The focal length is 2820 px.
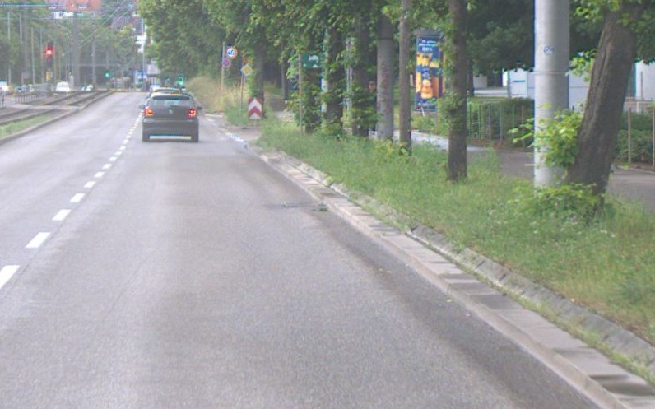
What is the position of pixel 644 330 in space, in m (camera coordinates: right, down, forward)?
(1.76, 0.69, 15.81)

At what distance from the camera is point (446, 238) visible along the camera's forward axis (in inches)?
1050

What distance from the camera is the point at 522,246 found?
23.0 m

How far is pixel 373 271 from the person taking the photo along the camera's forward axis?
929 inches

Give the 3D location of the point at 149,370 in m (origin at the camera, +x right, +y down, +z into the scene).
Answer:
(-0.94, 0.87, 14.95)

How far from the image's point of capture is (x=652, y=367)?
47.7 ft

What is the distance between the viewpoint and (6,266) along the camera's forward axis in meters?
23.4

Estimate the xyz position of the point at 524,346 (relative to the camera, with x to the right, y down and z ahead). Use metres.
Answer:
(1.16, 0.84, 16.80)

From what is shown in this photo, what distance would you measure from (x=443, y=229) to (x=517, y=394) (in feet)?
44.1

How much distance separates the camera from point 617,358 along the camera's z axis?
1517 cm

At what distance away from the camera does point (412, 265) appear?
24390mm

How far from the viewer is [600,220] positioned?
944 inches

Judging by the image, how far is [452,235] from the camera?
2634 centimetres
